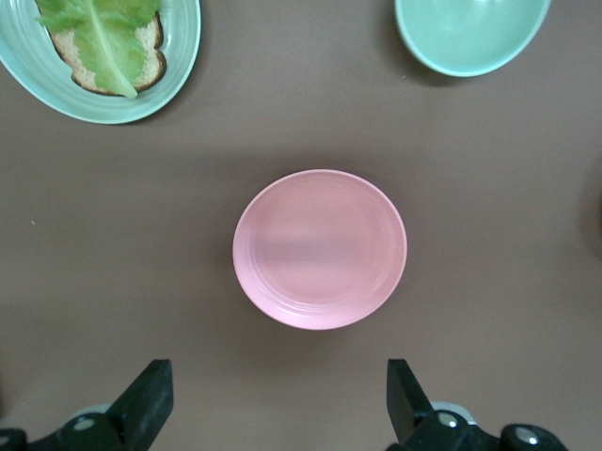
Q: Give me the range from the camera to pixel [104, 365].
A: 48.7 cm
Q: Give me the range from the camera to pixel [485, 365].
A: 50.3 cm
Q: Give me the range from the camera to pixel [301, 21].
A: 36.1 cm
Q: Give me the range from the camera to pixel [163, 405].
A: 14.1 cm
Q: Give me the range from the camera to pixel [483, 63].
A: 34.5 cm
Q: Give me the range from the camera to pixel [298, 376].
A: 50.1 cm
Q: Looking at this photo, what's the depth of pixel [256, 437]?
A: 53.4 cm
